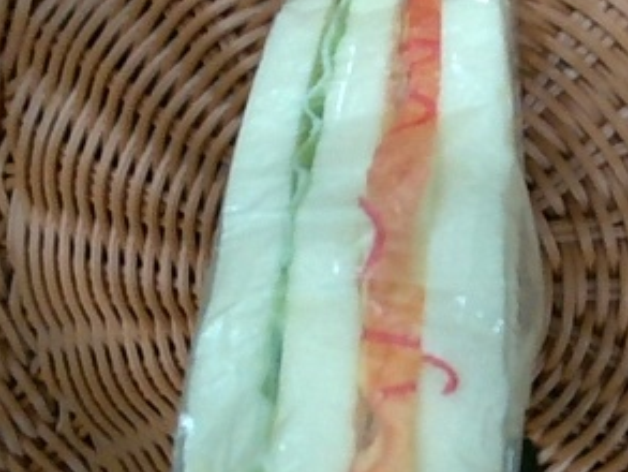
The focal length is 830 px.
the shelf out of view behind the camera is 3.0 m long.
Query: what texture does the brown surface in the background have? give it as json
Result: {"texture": "woven wicker"}
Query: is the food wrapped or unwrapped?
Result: it's wrapped in clear plastic.
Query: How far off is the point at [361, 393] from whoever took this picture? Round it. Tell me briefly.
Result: It's roughly 0.12 m from the lens.
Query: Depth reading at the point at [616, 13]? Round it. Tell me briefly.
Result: Close to 0.17 m.
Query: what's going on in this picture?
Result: a plastic-wrapped sandwich with white bread and green and orange fillings is lying in a woven brown basket.
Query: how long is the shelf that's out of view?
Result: 3.0 m
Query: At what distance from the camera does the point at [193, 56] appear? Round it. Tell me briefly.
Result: It's 0.20 m away.
